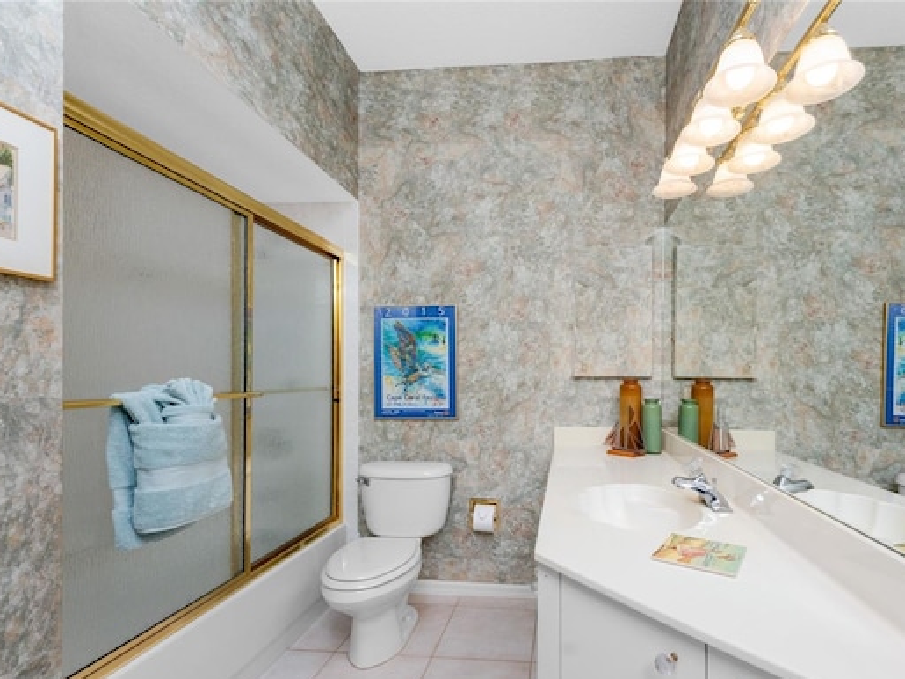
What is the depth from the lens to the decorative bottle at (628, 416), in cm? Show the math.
Edge pixels: (635, 379), (628, 452)
True size parallel to the image plane ~ 34.5 cm
Size in the image = sqrt((635 - 628)**2 + (452 - 379)**2) = 73 px
Focal length ~ 460 px
Depth = focal length * true size / size in the image = 460 * 34.5 / 73 = 217.4 cm
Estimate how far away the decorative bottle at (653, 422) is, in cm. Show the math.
Edge pixels: (652, 397), (652, 454)
True size parallel to the image plane ~ 25.5 cm
Size in the image = 454 - 397 = 57 px
Depth = focal length * true size / size in the image = 460 * 25.5 / 57 = 205.8 cm
